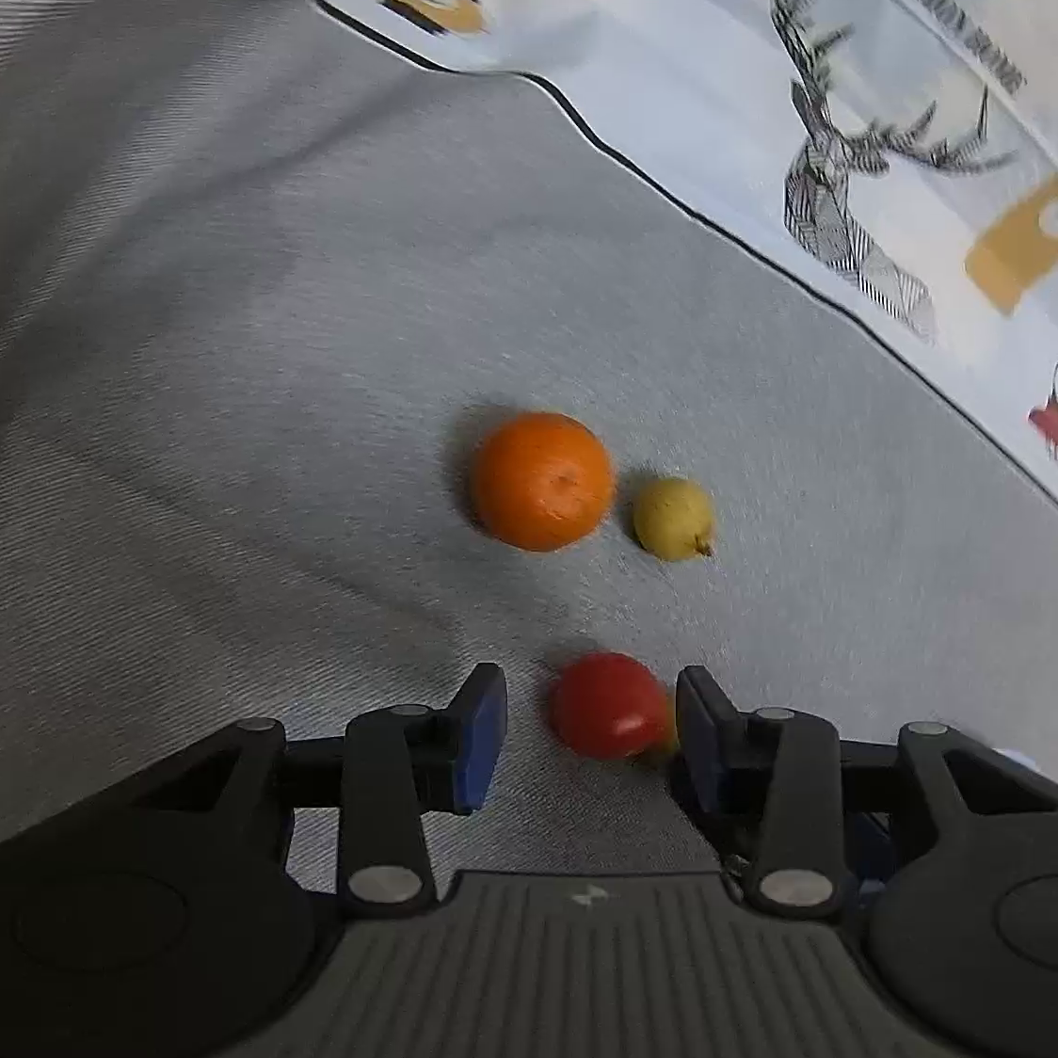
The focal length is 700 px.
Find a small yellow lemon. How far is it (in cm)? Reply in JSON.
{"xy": [673, 508], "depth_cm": 21.9}
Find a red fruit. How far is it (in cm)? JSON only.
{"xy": [611, 708], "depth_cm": 18.6}
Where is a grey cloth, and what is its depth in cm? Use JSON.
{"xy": [208, 280], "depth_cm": 17.3}
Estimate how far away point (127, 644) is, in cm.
14.5
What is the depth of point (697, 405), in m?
0.26
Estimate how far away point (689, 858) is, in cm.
21.3
